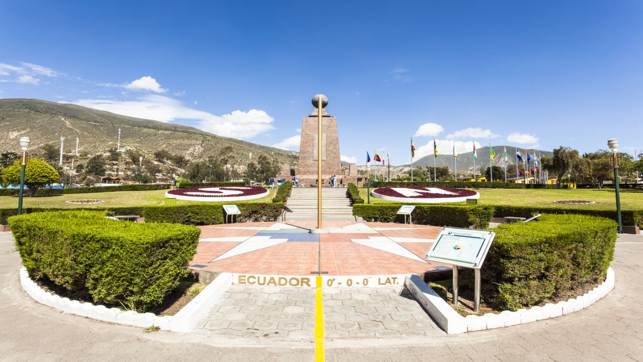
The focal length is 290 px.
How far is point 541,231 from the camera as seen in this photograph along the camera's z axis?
198 inches

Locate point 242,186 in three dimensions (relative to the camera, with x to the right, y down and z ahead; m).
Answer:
(-8.24, 0.61, 30.52)

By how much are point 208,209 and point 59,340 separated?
11.8 metres

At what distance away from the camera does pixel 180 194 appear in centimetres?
2294

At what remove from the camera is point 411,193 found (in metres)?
23.5

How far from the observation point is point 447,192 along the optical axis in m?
25.1

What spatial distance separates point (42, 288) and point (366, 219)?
13511 mm

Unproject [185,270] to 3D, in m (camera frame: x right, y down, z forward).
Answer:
(-2.29, 1.50, 4.93)

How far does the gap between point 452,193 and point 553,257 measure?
67.1 ft

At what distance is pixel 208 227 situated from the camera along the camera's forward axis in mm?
14078

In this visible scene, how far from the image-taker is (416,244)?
928cm

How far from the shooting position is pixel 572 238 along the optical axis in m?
4.77

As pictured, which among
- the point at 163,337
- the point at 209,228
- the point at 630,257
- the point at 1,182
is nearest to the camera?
the point at 163,337

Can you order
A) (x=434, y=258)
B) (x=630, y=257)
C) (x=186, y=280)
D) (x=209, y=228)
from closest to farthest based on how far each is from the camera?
(x=434, y=258) < (x=186, y=280) < (x=630, y=257) < (x=209, y=228)

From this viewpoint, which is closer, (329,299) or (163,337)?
(163,337)

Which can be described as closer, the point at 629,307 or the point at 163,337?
the point at 163,337

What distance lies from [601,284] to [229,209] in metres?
13.6

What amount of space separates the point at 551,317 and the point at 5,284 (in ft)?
33.3

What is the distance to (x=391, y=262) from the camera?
698cm

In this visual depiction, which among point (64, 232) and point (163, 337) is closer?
point (163, 337)

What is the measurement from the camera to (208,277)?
19.8 feet

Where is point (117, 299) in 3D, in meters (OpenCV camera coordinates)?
(-3.01, 1.75, 4.32)

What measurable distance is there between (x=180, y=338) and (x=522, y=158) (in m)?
47.2
